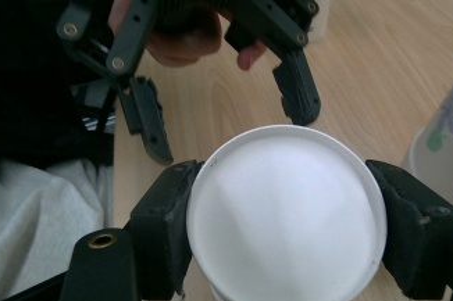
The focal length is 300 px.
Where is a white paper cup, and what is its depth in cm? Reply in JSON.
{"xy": [286, 211], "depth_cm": 8.1}
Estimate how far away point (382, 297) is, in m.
0.212
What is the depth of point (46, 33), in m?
0.279
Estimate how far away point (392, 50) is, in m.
0.347
